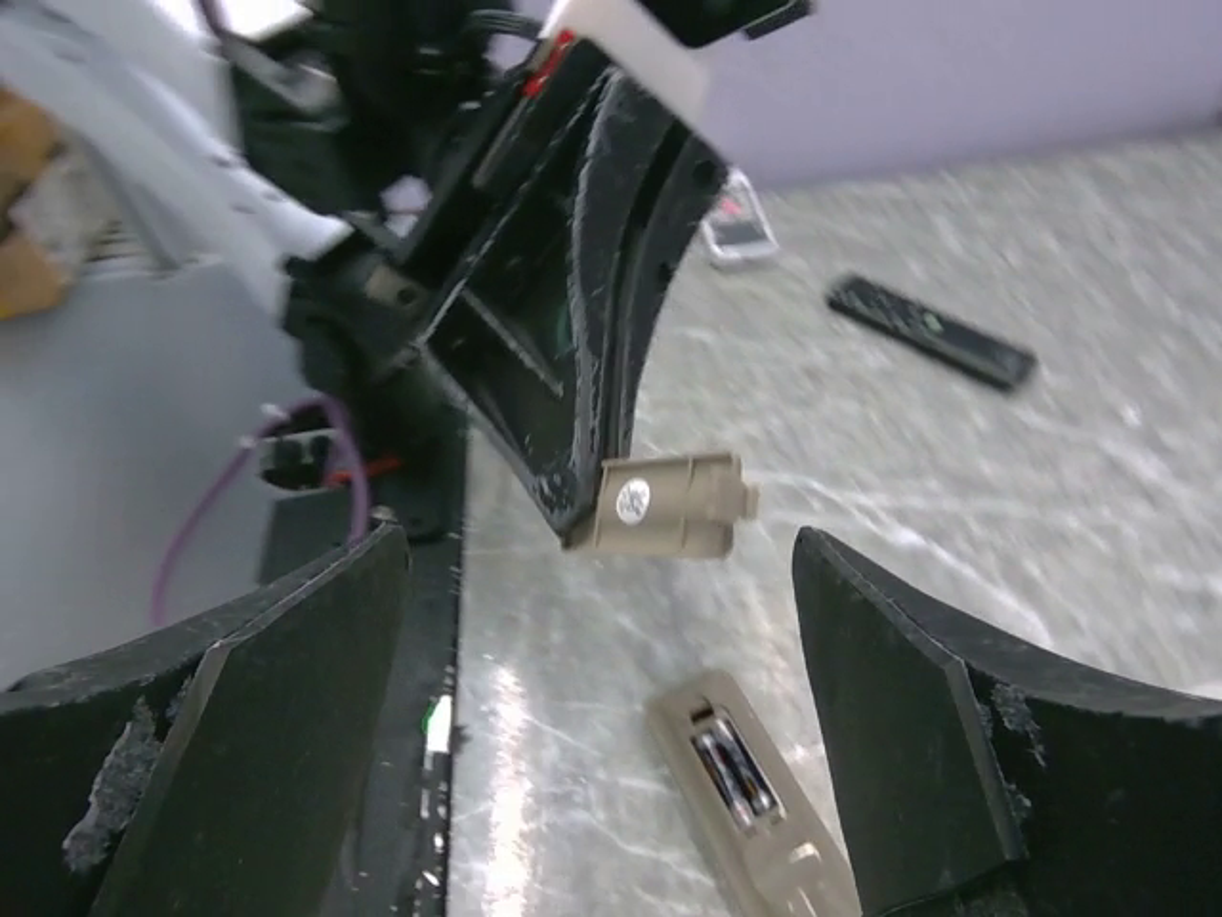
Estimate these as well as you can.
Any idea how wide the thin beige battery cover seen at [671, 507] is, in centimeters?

2.4 centimeters

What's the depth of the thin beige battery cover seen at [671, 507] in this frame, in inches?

6.8 inches

